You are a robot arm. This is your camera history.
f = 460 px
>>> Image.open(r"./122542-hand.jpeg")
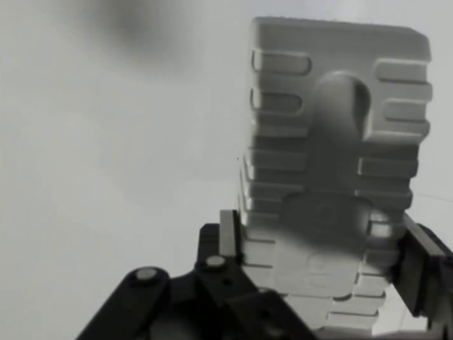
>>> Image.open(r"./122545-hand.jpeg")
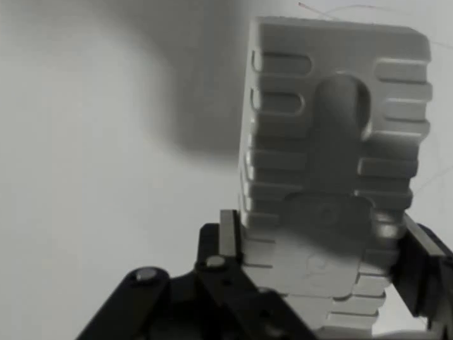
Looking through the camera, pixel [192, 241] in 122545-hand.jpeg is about 347mm away.
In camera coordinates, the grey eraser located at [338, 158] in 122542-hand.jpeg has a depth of 142mm.
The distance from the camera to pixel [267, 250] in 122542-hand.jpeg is 151mm.
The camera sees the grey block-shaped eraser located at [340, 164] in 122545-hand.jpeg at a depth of 142mm.
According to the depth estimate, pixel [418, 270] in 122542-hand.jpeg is 140mm from the camera.
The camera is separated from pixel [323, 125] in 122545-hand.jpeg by 138mm.
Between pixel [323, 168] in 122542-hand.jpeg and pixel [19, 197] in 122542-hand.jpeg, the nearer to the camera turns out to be pixel [323, 168] in 122542-hand.jpeg.
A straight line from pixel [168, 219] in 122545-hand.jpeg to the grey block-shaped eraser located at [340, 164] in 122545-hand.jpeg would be 222mm long.
